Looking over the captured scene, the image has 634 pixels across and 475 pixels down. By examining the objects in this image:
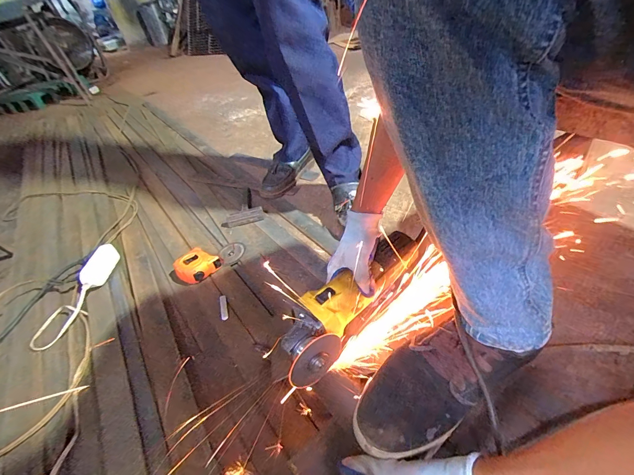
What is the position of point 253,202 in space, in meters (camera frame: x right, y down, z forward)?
(-0.194, -0.107, 0.983)

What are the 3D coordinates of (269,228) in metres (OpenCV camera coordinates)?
(-0.126, -0.024, 0.846)

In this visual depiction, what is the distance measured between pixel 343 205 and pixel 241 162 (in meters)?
0.603

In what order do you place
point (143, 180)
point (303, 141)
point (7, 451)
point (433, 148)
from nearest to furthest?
1. point (433, 148)
2. point (7, 451)
3. point (303, 141)
4. point (143, 180)

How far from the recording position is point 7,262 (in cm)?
95.7

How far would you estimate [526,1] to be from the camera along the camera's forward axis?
170mm

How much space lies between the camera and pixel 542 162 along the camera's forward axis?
23.7 cm

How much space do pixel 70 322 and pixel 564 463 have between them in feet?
2.609

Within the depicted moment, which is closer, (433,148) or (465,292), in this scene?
(433,148)

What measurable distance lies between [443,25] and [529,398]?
1.549 feet

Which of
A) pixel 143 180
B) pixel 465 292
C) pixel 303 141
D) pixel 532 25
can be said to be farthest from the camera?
pixel 143 180

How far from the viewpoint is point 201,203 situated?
3.433 ft

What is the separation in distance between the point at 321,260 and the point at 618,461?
22.06 inches

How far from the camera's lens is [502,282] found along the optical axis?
0.999ft

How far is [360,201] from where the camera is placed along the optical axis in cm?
49.1

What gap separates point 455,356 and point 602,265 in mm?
416

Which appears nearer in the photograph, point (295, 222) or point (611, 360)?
point (611, 360)

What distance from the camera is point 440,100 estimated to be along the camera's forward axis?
21.7cm

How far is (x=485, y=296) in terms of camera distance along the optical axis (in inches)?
11.75

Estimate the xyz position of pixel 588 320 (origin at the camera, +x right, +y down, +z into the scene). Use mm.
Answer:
(422, 129, 498)

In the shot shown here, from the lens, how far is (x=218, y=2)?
738 millimetres

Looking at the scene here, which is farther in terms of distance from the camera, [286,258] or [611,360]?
[286,258]

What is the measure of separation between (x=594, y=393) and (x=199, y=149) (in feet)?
4.830
